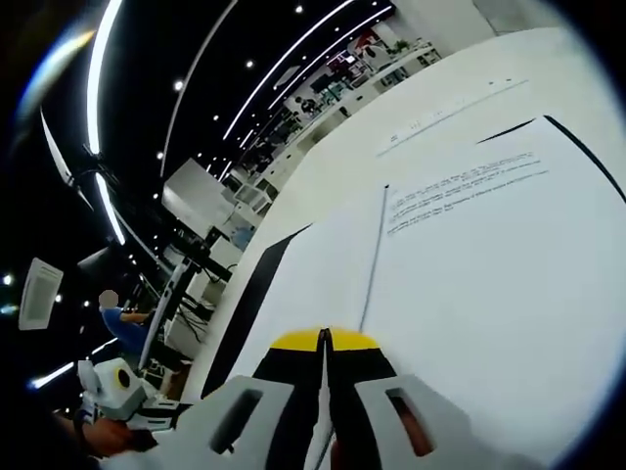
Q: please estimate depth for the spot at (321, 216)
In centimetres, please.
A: The depth is 30.1 cm.
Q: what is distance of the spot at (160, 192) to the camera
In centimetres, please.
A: Somewhere near 370.6 cm.
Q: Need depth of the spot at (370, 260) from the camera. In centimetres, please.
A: Roughly 15.3 cm from the viewpoint.
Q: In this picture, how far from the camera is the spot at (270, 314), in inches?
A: About 8.8 in.
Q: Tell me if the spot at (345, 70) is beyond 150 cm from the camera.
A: Yes
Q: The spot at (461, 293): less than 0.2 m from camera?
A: Yes
